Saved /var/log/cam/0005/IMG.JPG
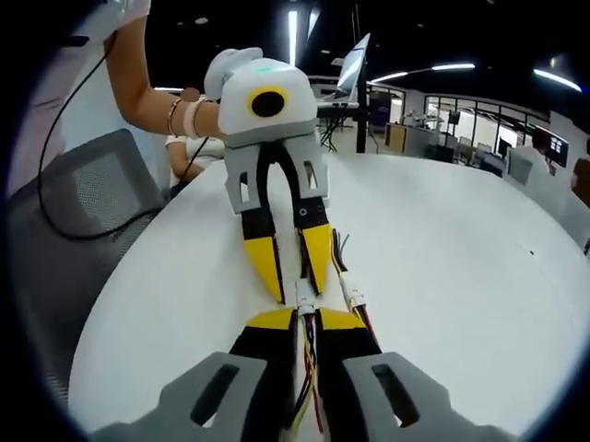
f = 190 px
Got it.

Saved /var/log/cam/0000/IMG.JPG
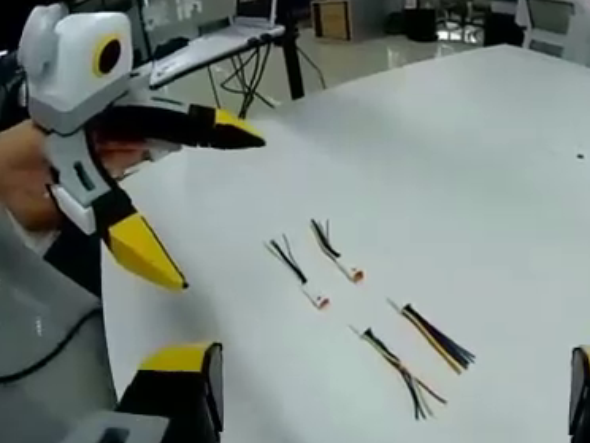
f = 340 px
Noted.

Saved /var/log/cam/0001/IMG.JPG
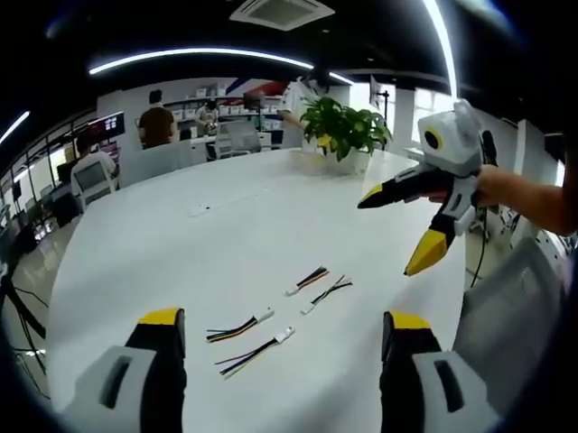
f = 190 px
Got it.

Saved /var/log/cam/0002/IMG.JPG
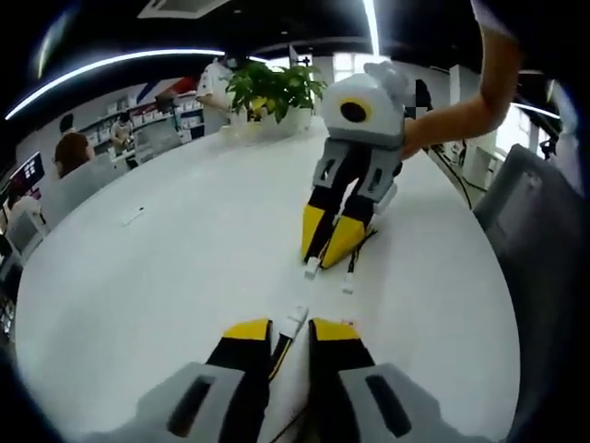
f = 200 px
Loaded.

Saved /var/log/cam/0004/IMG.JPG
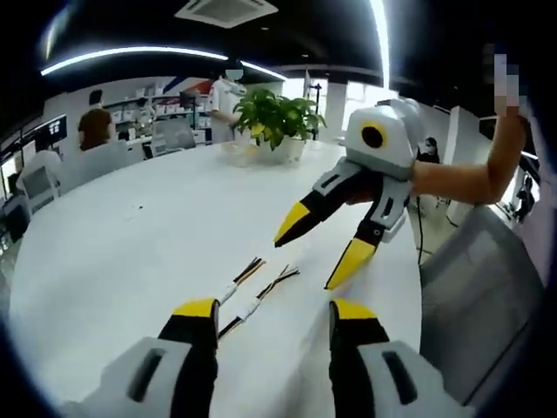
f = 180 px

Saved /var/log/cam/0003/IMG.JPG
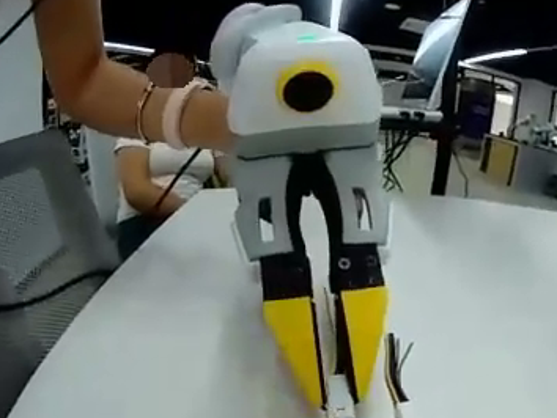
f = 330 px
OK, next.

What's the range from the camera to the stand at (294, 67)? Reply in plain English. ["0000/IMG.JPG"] 30.2 inches.
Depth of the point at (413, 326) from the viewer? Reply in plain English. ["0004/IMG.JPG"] Roughly 6.2 inches from the viewpoint.
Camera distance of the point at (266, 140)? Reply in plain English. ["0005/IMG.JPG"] Looks like 5.8 inches.
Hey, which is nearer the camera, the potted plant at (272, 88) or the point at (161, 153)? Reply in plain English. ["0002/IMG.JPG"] The potted plant at (272, 88) sits closer.
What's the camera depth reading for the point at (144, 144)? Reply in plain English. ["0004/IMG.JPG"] 96.3 inches, roughly.
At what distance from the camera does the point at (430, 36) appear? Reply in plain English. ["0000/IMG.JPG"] Looks like 149.8 inches.
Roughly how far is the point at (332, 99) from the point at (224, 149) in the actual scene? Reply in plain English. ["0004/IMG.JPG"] ~202.5 inches
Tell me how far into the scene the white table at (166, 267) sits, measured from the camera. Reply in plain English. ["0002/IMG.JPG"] The white table at (166, 267) sits about 6.9 inches away.
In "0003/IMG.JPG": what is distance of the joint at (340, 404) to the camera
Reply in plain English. About 4.5 inches.
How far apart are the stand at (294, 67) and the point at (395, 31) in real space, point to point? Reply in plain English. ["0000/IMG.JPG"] Approximately 178.1 inches.
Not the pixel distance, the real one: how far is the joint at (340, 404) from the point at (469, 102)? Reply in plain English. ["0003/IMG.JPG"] About 235.4 inches apart.
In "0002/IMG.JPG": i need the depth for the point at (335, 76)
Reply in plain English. Close to 154.0 inches.
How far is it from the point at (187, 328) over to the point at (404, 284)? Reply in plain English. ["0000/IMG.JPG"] That's roughly 7.6 inches.
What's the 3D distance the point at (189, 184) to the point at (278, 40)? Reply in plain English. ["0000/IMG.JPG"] The distance is about 12.5 inches.
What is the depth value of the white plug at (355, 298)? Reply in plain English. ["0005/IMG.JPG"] I'd estimate 5.2 inches.
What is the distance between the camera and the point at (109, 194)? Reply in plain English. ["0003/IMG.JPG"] Roughly 33.0 inches.
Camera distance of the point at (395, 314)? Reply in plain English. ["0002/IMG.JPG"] About 5.0 inches.
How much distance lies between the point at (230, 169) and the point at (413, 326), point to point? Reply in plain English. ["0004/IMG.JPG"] Straight line: 26.9 inches.
